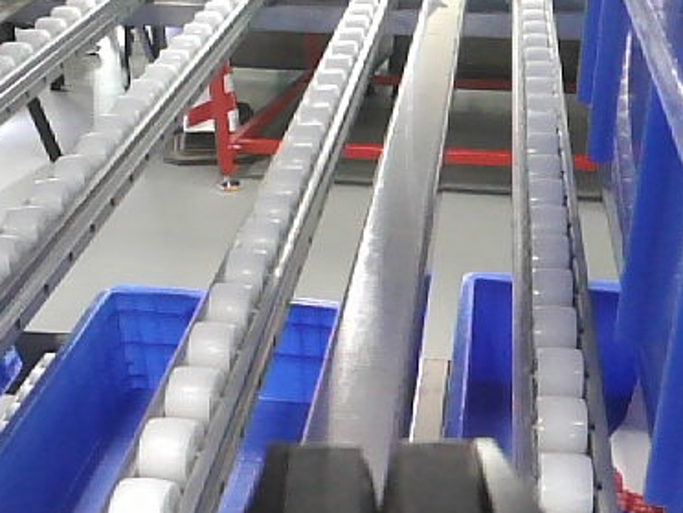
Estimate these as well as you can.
What's the straight distance from the point at (133, 102) over to the point at (526, 179)? Report lengths in centimeters. A rough figure will do. Format: JSON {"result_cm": 34}
i need the depth for the point at (133, 102)
Report lengths in centimeters. A rough figure will do. Format: JSON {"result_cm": 76}
Would the point at (621, 129) be farther from the viewpoint than the point at (324, 501)? Format: JSON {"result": true}
Work out how far the point at (103, 458) is from the point at (324, 501). Report lengths in centimeters. A rough figure will do. Format: JSON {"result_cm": 114}
please estimate depth for the point at (526, 179)
Report lengths in centimeters. A rough figure will do. Format: JSON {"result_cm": 62}
What is the depth value of the point at (549, 370)? Report lengths in centimeters. A rough figure will do. Format: JSON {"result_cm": 44}
